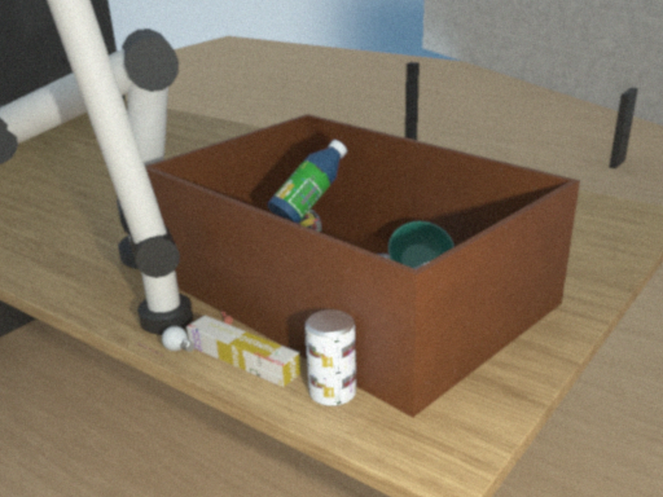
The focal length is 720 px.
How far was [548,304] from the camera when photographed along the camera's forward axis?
1.17 m

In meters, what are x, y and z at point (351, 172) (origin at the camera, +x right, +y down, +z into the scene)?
(0.040, -0.150, 1.449)

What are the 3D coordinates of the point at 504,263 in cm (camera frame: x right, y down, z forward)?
(24.4, 2.2, 101.7)

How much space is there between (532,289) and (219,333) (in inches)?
19.19

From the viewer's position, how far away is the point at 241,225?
108.9 cm

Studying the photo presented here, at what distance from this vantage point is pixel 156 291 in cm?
114.6

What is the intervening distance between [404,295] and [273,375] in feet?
0.84

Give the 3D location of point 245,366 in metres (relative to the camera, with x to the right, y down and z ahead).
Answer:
(-0.129, 0.178, 1.064)

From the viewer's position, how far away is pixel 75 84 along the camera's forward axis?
1266 mm

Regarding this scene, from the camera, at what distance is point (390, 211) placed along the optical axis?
4.624 ft

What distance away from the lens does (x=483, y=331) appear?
1.03 meters

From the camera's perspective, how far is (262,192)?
57.21 inches

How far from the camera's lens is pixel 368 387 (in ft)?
3.30

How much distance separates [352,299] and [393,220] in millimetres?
475

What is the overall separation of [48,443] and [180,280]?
34.91 inches

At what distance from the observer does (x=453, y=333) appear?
971 mm
